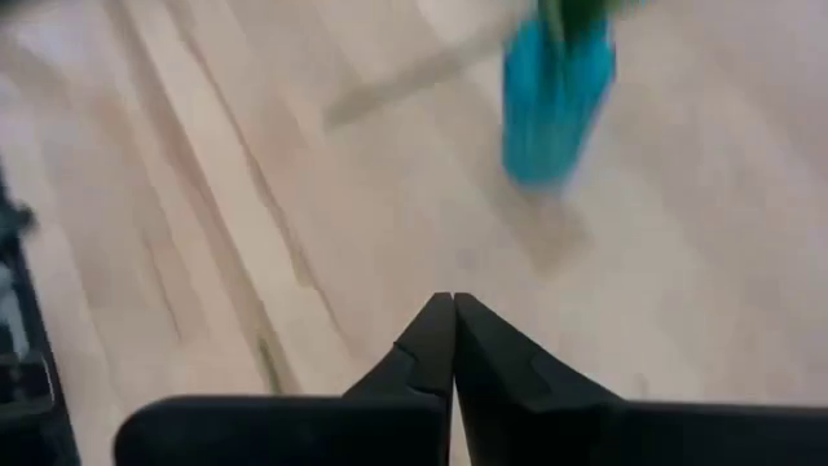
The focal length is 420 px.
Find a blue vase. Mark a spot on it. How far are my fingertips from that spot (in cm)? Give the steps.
Where the fingertips would meet: at (457, 307), depth ≈ 10.9 cm
Blue vase: at (559, 75), depth ≈ 20.3 cm
Ahead = object depth − fingertip depth = 20.3 − 10.9 = 9.4 cm
Right of the fingertips ≈ 5.9 cm
Down from the fingertips ≈ -9.6 cm
Total distance = √(ahead² + right² + down²) = √(9.4² + 5.9² + (-9.6)²) = 14.7 cm
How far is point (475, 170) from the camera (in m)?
0.322
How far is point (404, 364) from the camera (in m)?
0.066
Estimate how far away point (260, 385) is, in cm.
31.2
